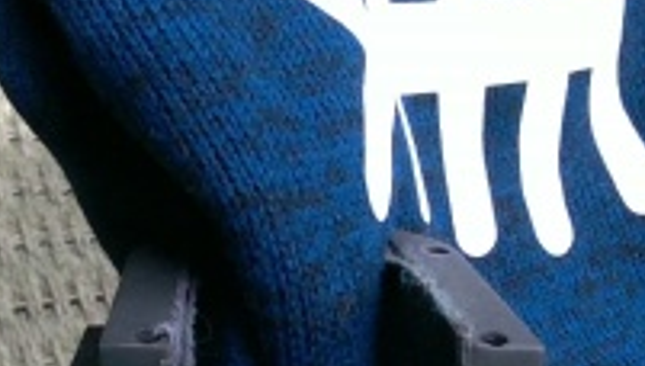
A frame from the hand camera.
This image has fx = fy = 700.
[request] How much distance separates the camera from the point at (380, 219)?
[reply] 3.8 in or so.
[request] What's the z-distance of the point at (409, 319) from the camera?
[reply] That's 3.4 in.
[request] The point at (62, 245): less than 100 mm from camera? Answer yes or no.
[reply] No.
